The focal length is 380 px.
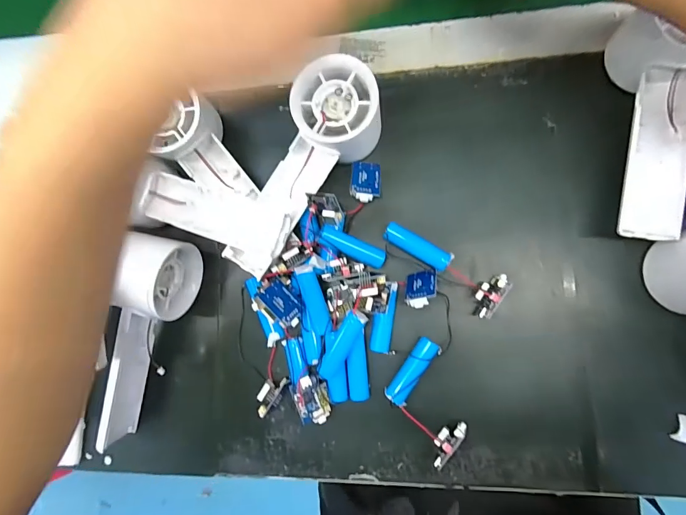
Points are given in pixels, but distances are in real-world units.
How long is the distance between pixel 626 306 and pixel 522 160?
12.2 centimetres

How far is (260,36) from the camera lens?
12.5 cm

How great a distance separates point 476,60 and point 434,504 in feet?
1.144

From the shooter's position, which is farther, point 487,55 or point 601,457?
point 487,55

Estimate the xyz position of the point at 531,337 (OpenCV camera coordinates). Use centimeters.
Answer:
(13.2, 5.6, 26.8)

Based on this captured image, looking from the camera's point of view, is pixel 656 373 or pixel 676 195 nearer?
pixel 676 195

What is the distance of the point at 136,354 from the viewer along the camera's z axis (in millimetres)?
287

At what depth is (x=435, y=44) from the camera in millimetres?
291

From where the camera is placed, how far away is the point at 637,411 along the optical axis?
0.847 feet

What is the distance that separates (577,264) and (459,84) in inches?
6.09

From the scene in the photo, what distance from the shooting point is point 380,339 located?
272mm

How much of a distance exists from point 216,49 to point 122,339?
231 millimetres

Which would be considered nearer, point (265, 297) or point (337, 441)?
point (265, 297)

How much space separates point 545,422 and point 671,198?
16.5 centimetres

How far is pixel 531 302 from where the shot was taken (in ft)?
0.882

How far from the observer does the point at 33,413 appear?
0.162 meters

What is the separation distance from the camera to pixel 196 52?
12.1 centimetres

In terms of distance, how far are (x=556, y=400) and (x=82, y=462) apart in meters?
0.366

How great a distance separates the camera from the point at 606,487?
25.5cm

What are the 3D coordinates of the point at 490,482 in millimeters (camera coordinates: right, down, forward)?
(102, 156, 265)

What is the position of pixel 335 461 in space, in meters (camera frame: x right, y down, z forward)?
(-0.006, 0.150, 0.281)
